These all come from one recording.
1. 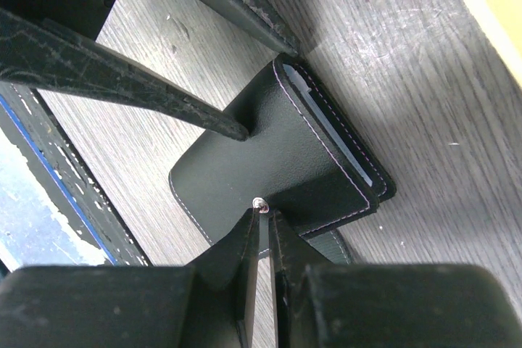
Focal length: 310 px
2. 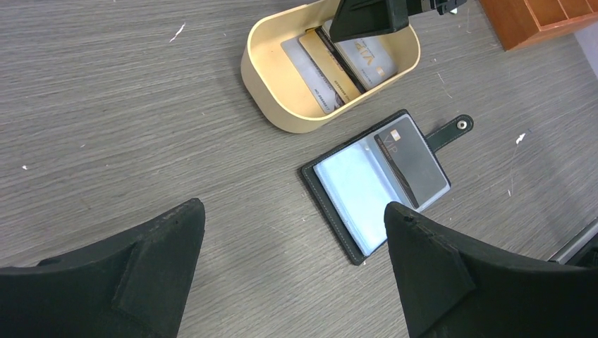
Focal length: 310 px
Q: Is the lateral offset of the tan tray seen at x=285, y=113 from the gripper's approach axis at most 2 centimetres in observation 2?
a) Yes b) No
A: b)
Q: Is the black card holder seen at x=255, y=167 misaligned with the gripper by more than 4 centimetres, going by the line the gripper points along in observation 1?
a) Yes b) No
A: b)
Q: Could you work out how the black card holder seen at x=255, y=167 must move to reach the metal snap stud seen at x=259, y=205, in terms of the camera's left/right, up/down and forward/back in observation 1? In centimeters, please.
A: Right 0.1 centimetres, down 1.8 centimetres, forward 0.7 centimetres
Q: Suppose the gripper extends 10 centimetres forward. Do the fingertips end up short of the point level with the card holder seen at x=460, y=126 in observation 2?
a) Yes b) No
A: a)
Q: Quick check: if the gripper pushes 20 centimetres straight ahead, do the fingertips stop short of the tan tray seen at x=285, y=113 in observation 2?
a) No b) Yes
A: a)
